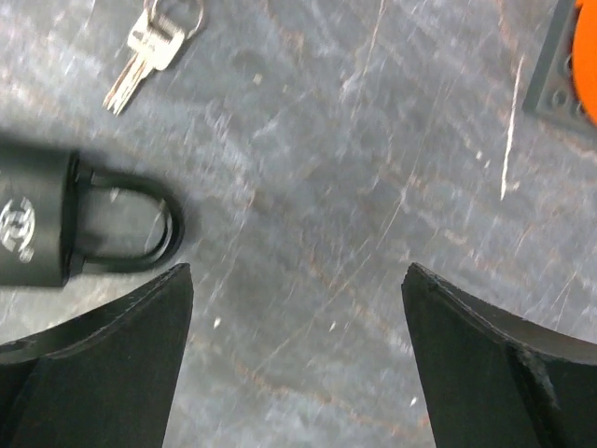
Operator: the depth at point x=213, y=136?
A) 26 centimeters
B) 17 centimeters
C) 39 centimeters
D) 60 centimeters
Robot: B
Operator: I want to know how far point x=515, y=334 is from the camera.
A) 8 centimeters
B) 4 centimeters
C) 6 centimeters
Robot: A
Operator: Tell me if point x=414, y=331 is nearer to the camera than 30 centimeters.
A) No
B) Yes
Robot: B
